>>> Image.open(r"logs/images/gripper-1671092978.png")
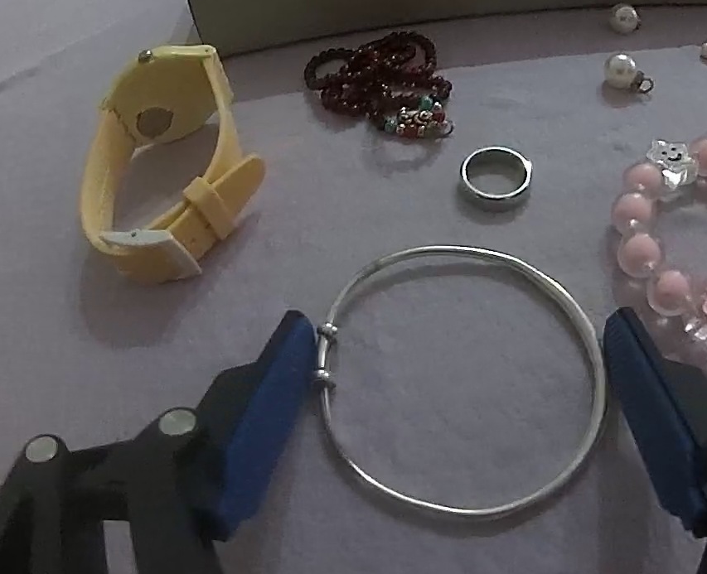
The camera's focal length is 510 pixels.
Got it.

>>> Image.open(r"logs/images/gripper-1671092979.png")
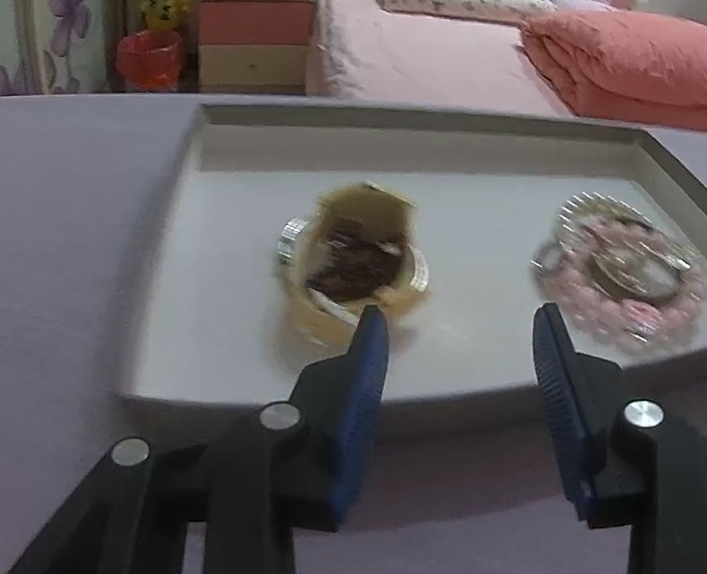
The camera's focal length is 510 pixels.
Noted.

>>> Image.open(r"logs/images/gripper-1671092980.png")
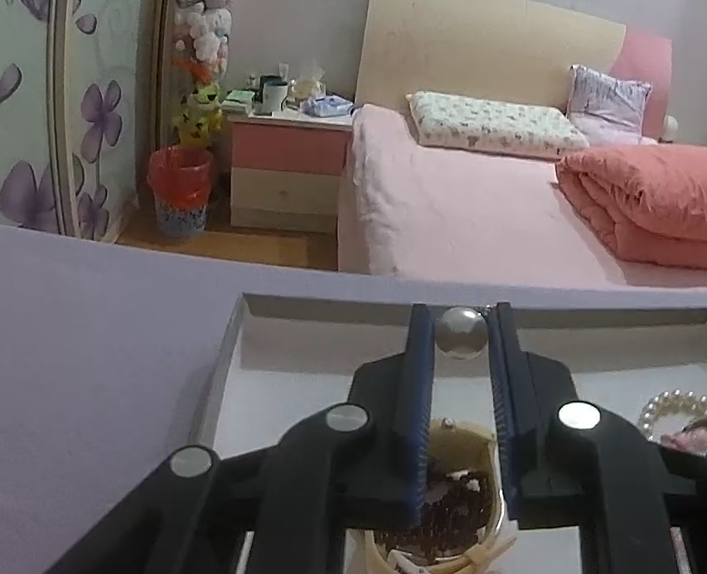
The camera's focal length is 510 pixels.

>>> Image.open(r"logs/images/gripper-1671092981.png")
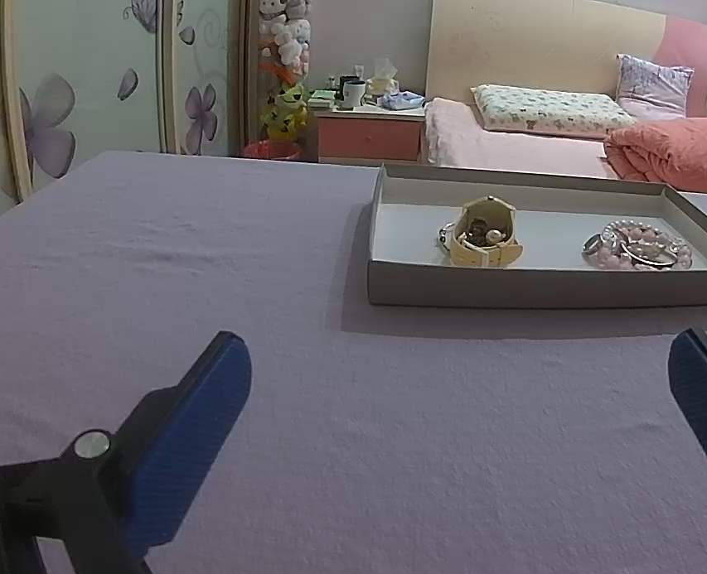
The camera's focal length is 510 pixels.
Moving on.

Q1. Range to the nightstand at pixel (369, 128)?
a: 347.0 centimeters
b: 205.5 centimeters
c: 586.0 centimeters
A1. b: 205.5 centimeters

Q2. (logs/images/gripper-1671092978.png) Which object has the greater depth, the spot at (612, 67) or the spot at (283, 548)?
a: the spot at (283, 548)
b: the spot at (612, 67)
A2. b: the spot at (612, 67)

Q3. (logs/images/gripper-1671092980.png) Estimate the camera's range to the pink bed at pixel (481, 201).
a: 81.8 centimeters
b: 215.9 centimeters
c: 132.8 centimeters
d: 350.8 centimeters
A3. c: 132.8 centimeters

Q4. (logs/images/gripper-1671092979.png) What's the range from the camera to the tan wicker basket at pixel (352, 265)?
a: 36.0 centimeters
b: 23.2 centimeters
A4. b: 23.2 centimeters

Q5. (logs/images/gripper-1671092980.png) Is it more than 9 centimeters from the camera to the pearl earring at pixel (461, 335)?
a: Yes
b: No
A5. a: Yes

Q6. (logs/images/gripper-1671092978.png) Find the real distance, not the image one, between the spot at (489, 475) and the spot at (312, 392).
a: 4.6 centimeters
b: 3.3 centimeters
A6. a: 4.6 centimeters

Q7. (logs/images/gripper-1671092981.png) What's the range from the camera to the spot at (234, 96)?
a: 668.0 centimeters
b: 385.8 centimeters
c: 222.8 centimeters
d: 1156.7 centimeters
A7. c: 222.8 centimeters

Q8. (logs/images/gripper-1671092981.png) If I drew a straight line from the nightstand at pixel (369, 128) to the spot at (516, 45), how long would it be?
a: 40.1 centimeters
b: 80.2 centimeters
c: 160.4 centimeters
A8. b: 80.2 centimeters

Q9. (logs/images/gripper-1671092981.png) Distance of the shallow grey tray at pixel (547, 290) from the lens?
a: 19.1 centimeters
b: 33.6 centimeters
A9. b: 33.6 centimeters

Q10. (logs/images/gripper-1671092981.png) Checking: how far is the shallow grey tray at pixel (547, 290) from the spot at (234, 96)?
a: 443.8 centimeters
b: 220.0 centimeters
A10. b: 220.0 centimeters

